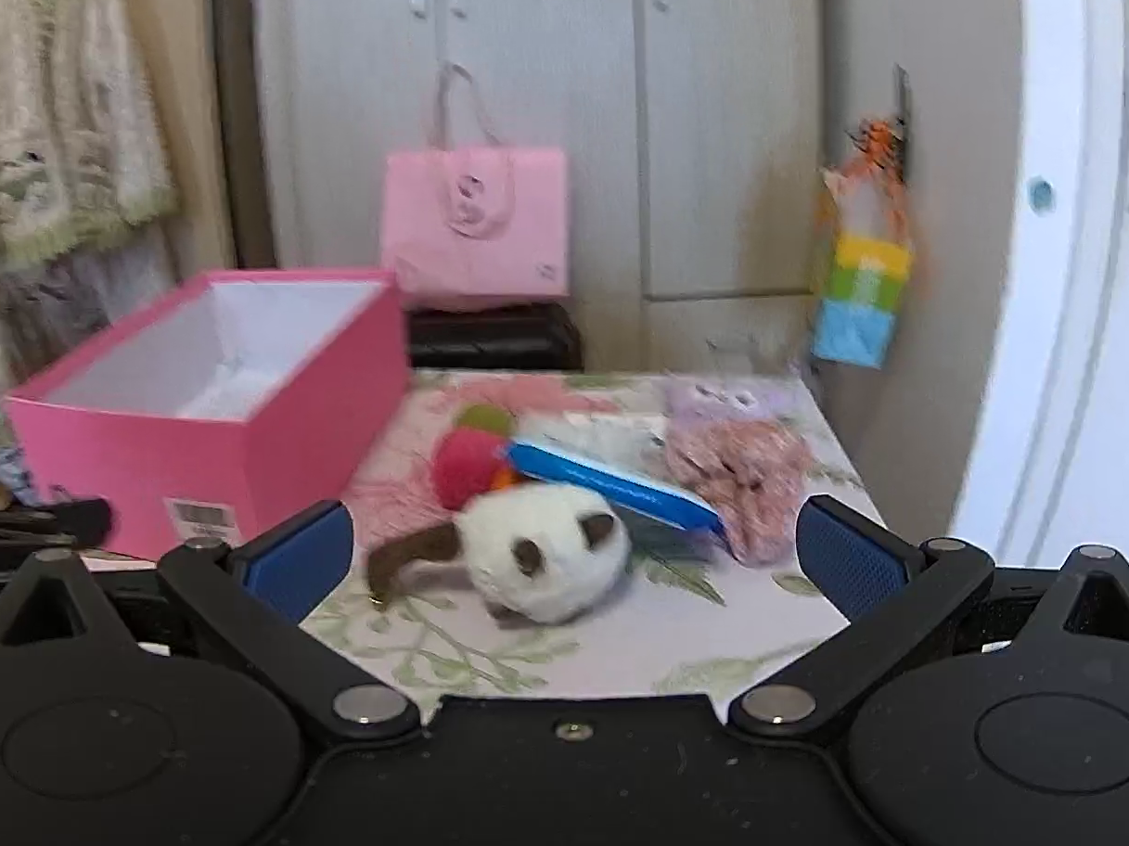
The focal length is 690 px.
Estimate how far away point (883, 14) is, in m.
0.92
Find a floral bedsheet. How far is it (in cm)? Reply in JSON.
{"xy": [692, 622], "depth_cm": 33.7}
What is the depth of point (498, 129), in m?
1.19
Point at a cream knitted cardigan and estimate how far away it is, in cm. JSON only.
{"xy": [38, 128], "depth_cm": 87.3}
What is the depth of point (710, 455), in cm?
42.5
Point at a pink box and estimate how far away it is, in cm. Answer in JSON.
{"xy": [202, 363], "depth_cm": 58.6}
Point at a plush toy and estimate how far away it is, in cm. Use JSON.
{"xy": [543, 551], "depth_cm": 30.9}
